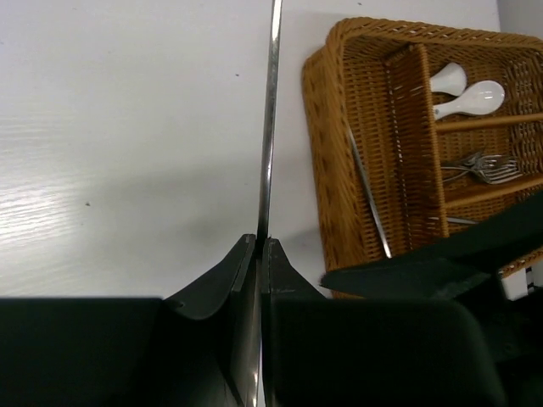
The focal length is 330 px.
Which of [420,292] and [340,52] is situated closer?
[420,292]

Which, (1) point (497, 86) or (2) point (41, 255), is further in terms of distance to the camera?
(1) point (497, 86)

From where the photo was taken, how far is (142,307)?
37 millimetres

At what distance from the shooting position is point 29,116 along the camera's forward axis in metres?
0.23

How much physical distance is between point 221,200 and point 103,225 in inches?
3.73

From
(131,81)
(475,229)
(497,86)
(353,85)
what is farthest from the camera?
(497,86)

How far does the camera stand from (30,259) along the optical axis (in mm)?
226

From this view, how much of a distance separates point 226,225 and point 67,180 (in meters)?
0.13

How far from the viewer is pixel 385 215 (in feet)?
1.25

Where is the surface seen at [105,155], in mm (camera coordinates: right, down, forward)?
(-125, -38, 249)

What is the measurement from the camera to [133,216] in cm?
25.8

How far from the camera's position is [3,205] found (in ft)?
0.72

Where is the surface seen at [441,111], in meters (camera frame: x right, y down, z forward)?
(0.208, -0.116, 0.404)

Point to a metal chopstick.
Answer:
(270, 119)

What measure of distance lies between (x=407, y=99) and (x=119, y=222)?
0.31 m

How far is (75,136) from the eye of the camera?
0.24m

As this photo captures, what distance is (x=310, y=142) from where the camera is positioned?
0.34 meters

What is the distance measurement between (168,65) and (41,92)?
0.309 ft

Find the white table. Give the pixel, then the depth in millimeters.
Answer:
(127,127), 257 millimeters
